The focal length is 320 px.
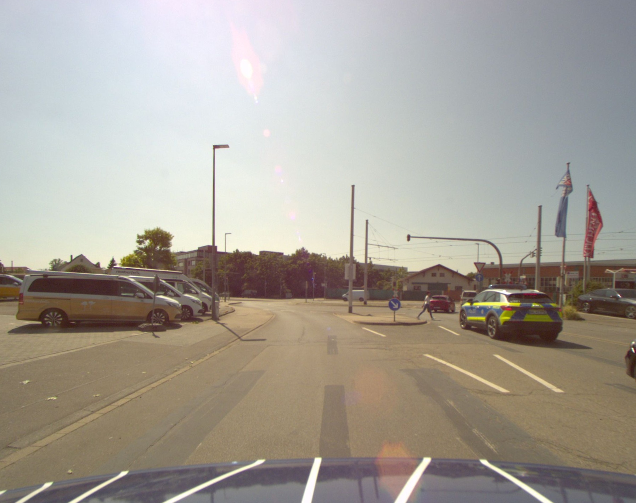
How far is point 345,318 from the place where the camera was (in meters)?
19.3

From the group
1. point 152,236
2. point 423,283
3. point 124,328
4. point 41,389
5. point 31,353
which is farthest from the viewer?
point 423,283

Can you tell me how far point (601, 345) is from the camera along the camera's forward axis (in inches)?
385

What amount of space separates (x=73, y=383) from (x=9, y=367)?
76.8 inches

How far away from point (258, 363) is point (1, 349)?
6517 millimetres

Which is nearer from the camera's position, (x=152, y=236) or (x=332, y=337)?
(x=332, y=337)

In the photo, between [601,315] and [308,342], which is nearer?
[308,342]

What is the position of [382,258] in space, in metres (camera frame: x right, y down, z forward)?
(8.04, 0.98, 39.85)

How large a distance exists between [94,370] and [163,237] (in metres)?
62.4

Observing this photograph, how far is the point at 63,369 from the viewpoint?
6.34m

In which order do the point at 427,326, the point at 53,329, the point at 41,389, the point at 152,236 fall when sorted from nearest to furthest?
1. the point at 41,389
2. the point at 53,329
3. the point at 427,326
4. the point at 152,236

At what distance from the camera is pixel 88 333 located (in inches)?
427

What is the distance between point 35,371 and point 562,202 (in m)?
21.2

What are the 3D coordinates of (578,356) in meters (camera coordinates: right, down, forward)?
(6.88, 2.76, 8.16)

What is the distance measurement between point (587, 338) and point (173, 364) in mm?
13443

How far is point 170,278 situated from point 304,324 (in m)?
9.56

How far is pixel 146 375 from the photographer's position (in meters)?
6.35

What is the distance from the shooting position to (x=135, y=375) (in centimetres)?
624

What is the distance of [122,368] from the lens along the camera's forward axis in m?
6.73

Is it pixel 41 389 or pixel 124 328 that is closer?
pixel 41 389

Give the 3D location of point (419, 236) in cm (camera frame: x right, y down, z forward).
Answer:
(923, -120, 2954)

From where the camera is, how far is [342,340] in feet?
34.5

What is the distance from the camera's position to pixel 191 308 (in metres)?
15.2
